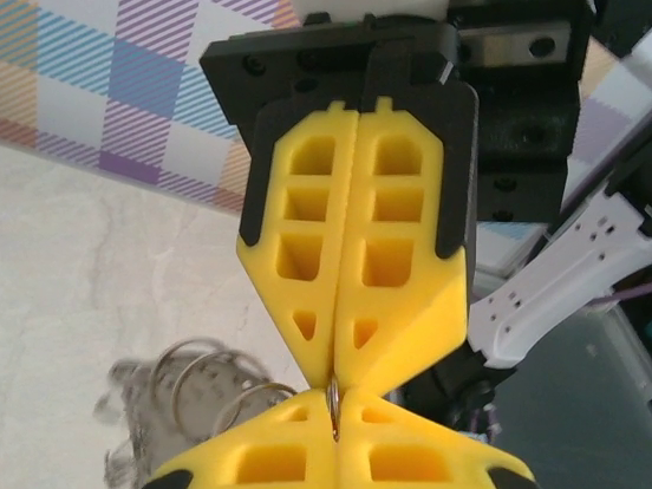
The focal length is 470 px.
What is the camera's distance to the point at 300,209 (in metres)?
0.11

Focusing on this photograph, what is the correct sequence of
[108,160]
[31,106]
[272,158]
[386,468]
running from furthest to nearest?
[108,160] > [31,106] > [272,158] > [386,468]

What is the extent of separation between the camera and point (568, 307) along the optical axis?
434 mm

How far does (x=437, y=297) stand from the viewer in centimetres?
8.9

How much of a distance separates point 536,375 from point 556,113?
68.8cm

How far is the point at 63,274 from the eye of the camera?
0.51m

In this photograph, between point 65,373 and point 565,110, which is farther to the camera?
point 65,373

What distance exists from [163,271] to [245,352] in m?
0.14

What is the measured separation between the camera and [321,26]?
0.409 ft

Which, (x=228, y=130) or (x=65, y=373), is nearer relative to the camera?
(x=65, y=373)

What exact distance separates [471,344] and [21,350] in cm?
44.0

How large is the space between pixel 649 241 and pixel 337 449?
15.77 inches

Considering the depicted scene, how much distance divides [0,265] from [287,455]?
0.54 metres

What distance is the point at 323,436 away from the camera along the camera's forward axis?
2.82 inches

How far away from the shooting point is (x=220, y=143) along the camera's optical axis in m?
0.69

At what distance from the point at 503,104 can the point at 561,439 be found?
66.0cm

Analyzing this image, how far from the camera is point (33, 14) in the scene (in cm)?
56.3

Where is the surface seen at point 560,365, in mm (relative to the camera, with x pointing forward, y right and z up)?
(751, 385, -199)

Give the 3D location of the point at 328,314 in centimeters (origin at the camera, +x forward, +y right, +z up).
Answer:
(9.3, 0.1, -1.4)

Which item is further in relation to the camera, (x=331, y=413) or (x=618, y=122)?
(x=618, y=122)

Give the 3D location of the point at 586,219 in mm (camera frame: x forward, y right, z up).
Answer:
(415, 237, 23)

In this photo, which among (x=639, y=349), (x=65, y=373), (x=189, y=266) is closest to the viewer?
(x=65, y=373)

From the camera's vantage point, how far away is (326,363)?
0.299 feet
